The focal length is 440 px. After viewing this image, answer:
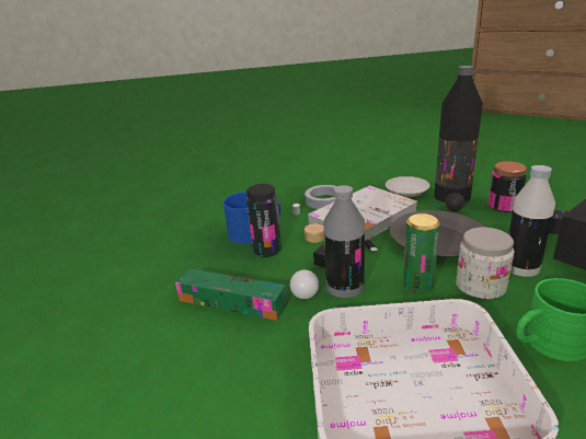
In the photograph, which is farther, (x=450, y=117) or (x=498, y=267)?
(x=450, y=117)

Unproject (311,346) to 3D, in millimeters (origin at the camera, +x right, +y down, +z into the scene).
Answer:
(25, 173, 595)

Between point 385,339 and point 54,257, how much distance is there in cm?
73.6

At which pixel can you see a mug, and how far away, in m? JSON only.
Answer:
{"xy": [559, 325], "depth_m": 0.587}

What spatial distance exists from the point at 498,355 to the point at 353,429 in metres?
0.226

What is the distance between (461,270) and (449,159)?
0.372 metres

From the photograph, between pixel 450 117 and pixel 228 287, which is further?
pixel 450 117

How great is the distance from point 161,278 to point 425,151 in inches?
37.07

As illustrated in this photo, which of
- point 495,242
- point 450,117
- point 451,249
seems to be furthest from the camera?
point 450,117

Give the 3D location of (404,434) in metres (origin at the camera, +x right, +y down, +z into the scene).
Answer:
(0.134, 0.257, 0.521)

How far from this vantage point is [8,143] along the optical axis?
185.8 cm

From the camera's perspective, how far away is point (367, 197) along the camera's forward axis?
3.503ft

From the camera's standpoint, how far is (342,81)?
2613mm

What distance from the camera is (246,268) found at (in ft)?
2.870

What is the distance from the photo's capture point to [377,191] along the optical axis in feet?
3.603

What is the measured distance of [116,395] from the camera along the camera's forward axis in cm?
61.1

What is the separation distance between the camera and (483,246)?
0.700 m

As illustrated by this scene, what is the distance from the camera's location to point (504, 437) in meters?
0.508

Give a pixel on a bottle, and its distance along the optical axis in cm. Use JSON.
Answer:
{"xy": [344, 245], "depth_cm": 72.1}
